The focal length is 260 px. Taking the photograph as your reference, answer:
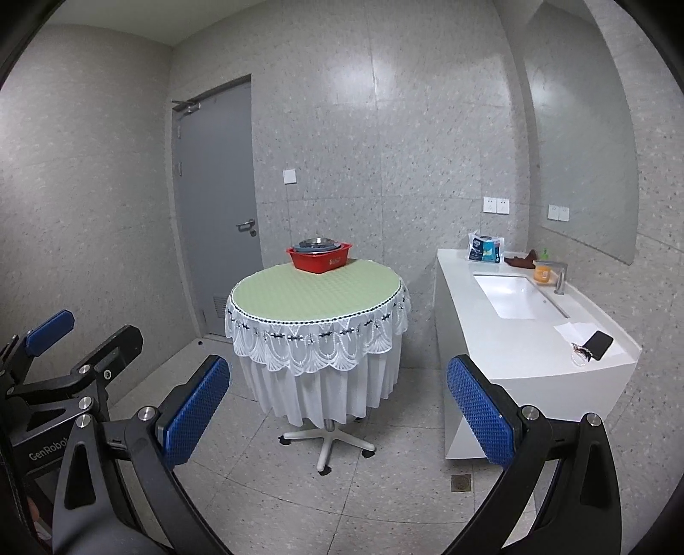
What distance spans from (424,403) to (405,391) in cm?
14.7

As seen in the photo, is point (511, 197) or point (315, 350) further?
point (511, 197)

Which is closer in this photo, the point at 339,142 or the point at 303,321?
the point at 303,321

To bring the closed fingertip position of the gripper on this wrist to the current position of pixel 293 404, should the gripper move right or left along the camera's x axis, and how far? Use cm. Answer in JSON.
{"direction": "left", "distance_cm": 12.2}

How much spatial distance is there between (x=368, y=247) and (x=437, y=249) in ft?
1.35

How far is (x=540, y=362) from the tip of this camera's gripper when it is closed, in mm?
600

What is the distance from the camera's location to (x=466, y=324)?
668 mm

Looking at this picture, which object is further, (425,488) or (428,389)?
(428,389)

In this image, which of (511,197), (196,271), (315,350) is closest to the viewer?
(315,350)

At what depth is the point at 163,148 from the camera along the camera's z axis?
164.4cm

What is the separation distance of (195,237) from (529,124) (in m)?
2.51

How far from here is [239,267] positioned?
1.87m

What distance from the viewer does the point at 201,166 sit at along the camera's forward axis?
66.35 inches

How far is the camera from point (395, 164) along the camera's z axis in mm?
1391

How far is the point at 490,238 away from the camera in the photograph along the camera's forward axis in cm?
128.0

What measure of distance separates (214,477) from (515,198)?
7.310ft

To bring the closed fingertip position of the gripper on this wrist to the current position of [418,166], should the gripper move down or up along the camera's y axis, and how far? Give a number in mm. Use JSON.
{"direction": "up", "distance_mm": 706}

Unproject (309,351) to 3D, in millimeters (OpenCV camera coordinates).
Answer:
(-63, 167, 633)

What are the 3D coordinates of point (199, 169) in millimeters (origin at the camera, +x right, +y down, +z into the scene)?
(-1040, -865, 1699)

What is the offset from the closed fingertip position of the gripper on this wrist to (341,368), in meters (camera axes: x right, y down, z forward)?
(0.014, 0.177, 0.508)

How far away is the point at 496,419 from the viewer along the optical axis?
0.07m

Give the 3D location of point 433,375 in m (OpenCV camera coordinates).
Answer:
(0.634, 0.600, 1.556)

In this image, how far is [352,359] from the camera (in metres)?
0.64

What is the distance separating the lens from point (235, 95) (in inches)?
57.04

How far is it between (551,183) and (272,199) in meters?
1.65

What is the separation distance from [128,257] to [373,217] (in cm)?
173.1

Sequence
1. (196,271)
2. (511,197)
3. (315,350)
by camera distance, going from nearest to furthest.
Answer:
(315,350), (511,197), (196,271)
